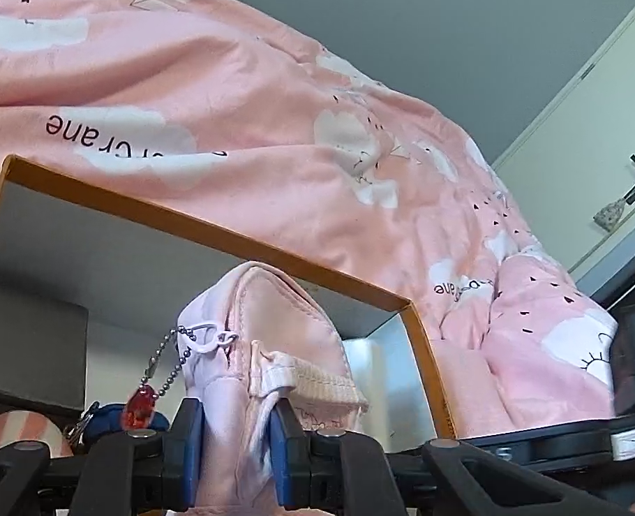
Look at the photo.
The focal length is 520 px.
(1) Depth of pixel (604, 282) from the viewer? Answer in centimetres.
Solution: 208.6 cm.
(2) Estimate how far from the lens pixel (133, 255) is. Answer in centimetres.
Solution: 29.2 cm.
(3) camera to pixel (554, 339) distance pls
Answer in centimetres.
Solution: 57.3 cm.
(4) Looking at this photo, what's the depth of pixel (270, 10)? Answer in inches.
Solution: 75.5 in.
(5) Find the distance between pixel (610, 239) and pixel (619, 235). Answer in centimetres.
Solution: 4.4 cm.
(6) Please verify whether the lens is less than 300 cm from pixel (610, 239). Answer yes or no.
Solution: Yes.
